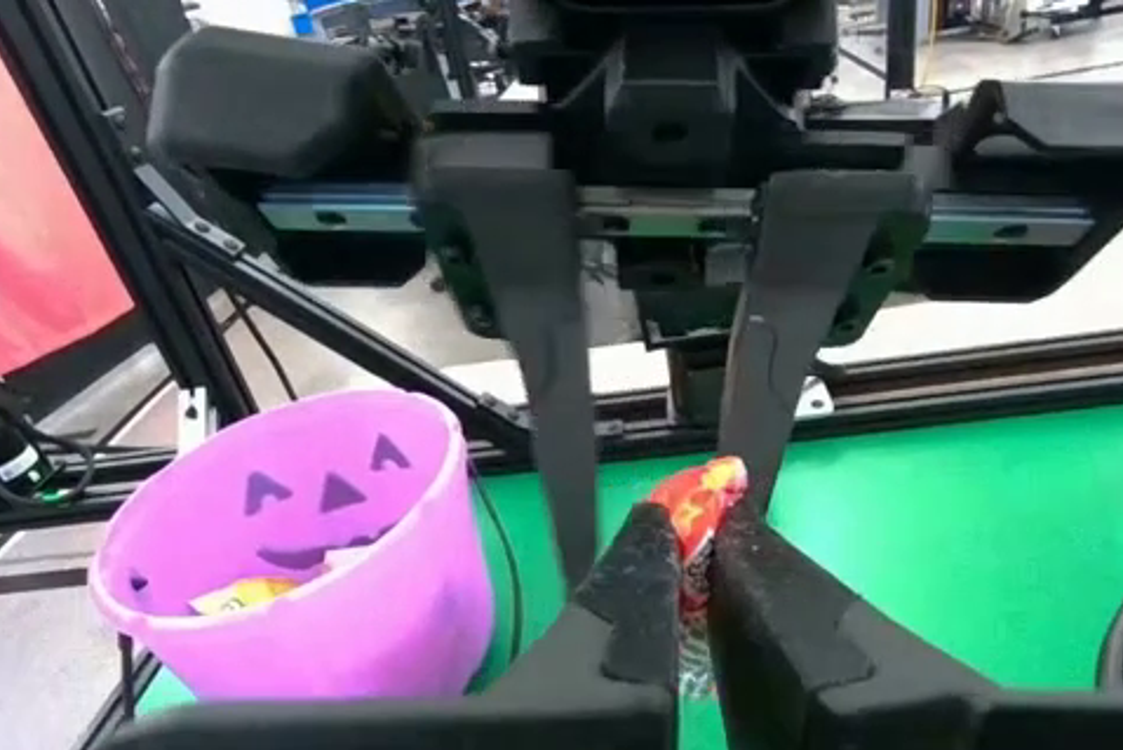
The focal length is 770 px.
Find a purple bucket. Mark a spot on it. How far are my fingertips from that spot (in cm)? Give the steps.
Where the fingertips would meet: at (686, 548), depth ≈ 10.9 cm
Purple bucket: at (323, 483), depth ≈ 45.5 cm
Ahead = object depth - fingertip depth = 45.5 - 10.9 = 34.6 cm
Right of the fingertips ≈ -18.3 cm
Down from the fingertips ≈ 2.0 cm
Total distance = √(ahead² + right² + down²) = √(34.6² + (-18.3)² + 2.0²) = 39.2 cm
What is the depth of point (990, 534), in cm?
43.9
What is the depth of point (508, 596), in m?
0.469
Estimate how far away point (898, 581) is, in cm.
42.3
